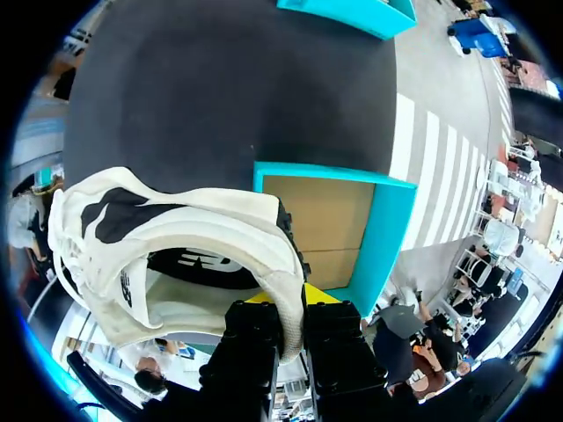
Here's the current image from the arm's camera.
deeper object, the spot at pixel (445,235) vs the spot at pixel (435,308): The spot at pixel (435,308).
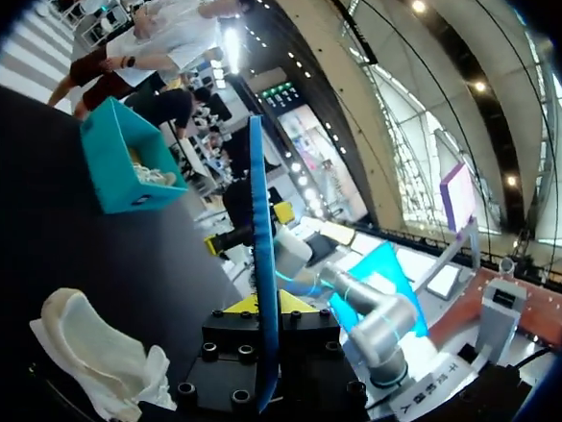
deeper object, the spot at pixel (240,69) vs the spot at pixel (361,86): The spot at pixel (240,69).
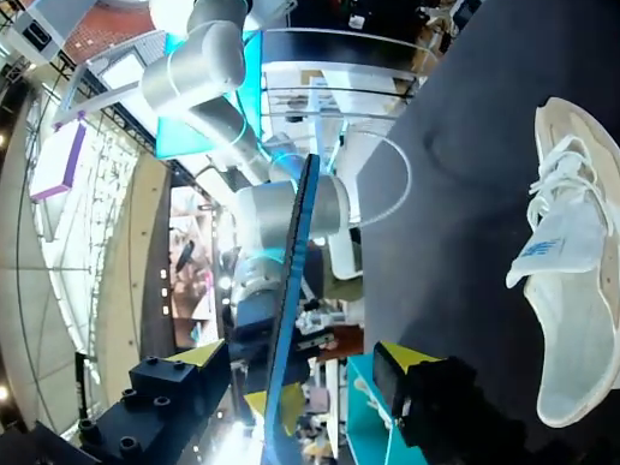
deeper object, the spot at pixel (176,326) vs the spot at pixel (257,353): The spot at pixel (176,326).
